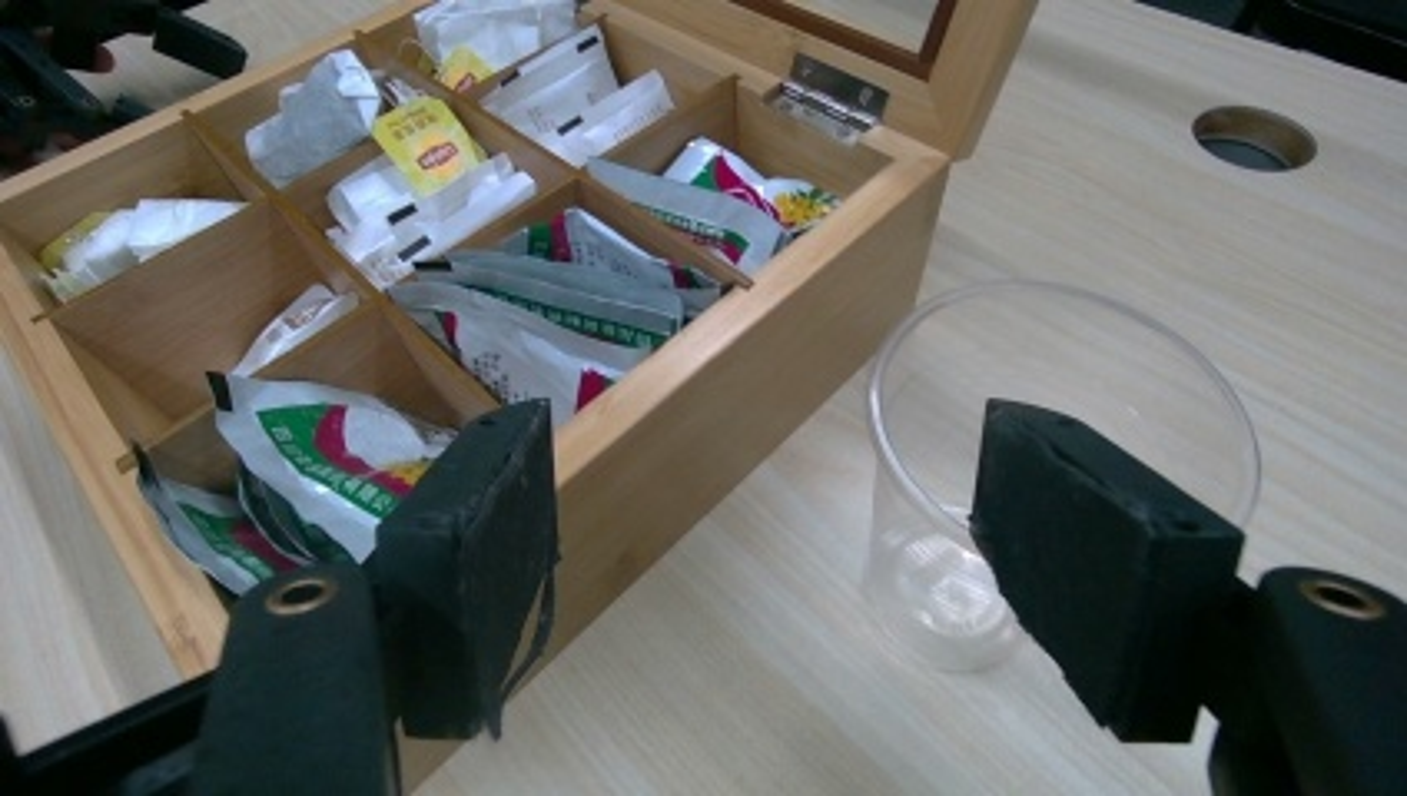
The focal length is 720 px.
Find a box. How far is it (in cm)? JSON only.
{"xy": [114, 353], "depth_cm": 21.7}
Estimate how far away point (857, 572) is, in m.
0.220
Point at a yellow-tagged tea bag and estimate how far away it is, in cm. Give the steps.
Pixel: (423, 137)
Edges: (399, 106), (454, 177)
Size in pixels = sqrt((454 - 399)^2 + (177 - 106)^2) = 90 px
Actual size ≈ 2.9 cm
Distance = focal length * actual size / size in pixels = 720 * 2.9 / 90 = 23.2 cm
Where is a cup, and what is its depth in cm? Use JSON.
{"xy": [1023, 339], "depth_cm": 17.1}
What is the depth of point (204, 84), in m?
0.408
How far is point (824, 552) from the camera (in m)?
0.224
